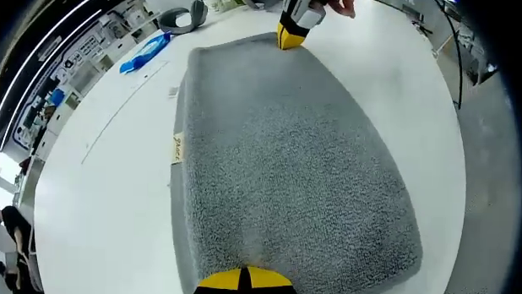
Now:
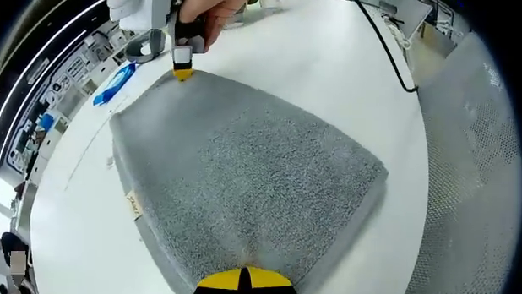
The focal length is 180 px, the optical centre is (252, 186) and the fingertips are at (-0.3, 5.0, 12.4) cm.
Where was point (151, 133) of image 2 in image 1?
[225, 87]
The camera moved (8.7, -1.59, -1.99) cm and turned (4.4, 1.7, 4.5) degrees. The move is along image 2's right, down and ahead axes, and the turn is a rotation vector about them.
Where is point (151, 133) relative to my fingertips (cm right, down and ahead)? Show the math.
Same point in image 1: (225, 87)
Lens distortion: too large to triangulate
Depth ≈ 18.7 cm
Right of the camera ≈ -12.2 cm
Down from the camera ≈ -6.6 cm
From the fingertips = (right, down, depth) - fingertips = (-12.2, -6.6, 18.7) - (-0.3, 5.0, 12.4) = (-11.9, -11.6, 6.3) cm
Between the fingers? no
